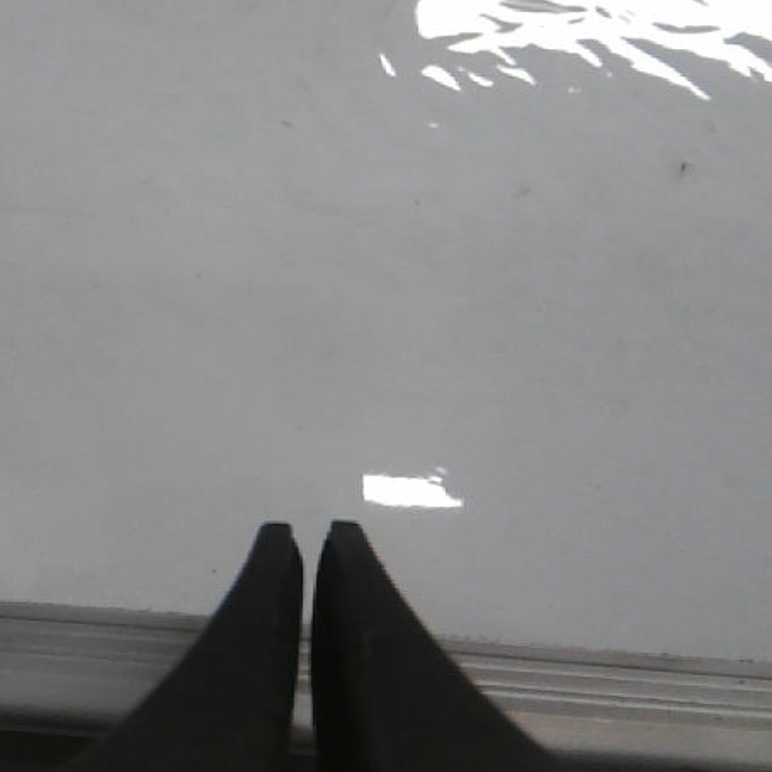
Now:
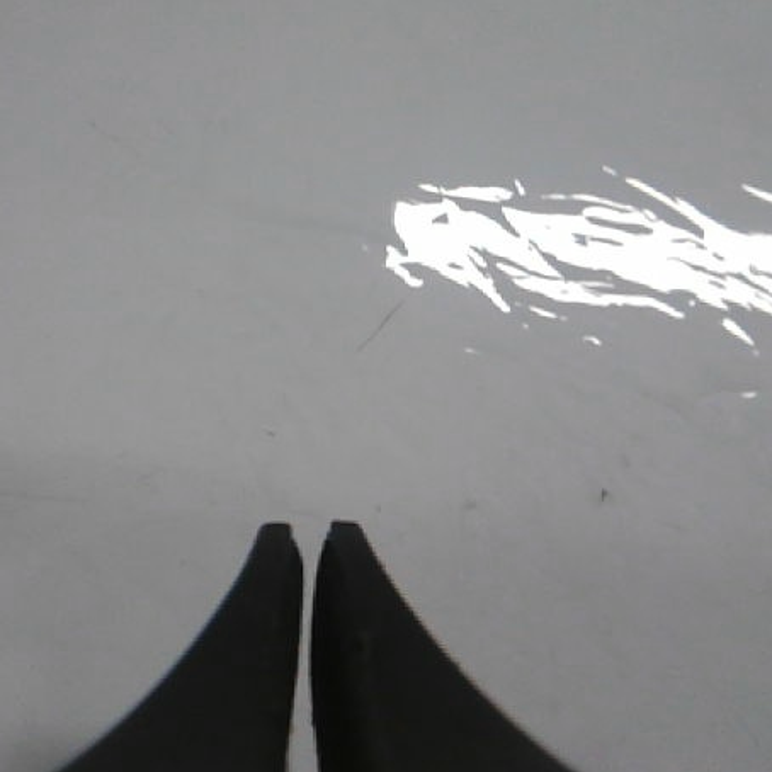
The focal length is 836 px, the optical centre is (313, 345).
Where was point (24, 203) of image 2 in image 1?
out of view
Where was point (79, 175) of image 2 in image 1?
out of view
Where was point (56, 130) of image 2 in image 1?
out of view
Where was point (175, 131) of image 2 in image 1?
out of view
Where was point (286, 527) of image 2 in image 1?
on the gripper
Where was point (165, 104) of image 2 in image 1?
out of view
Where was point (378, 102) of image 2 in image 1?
out of view
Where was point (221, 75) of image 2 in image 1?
out of view
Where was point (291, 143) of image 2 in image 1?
out of view
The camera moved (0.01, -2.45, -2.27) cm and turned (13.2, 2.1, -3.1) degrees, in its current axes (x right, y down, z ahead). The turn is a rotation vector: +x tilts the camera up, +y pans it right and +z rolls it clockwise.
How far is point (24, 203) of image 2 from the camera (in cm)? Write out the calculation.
Same point in image 1: out of view, so can't triangulate
Estimated depth ≈ 19.8 cm
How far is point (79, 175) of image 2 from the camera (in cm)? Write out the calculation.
Same point in image 1: out of view, so can't triangulate
Estimated depth ≈ 20.0 cm
